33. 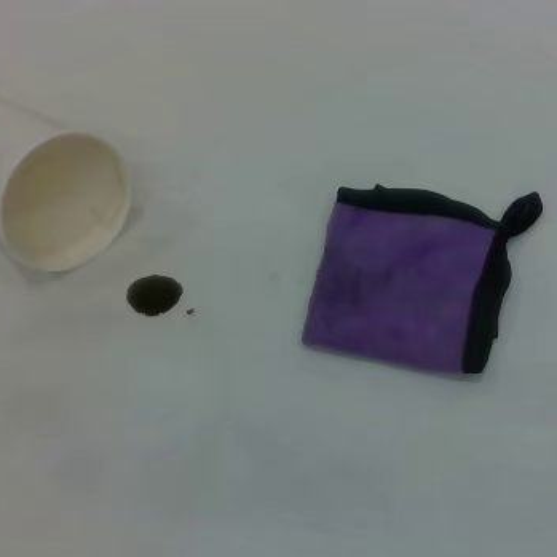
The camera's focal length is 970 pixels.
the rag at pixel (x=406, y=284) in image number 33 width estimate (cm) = 11.7
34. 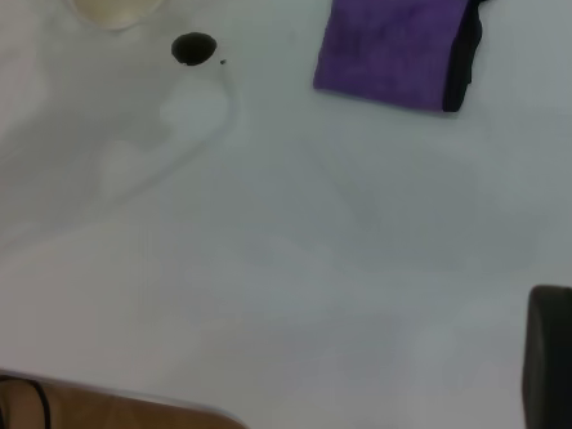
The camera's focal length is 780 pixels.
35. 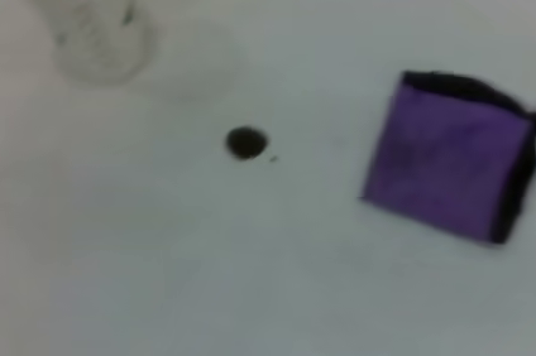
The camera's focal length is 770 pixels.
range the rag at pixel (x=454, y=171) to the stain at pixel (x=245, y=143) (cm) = 15.9
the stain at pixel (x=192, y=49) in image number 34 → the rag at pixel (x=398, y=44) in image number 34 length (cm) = 15.7
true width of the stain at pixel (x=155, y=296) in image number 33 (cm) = 3.0
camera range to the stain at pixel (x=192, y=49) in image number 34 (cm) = 59.8
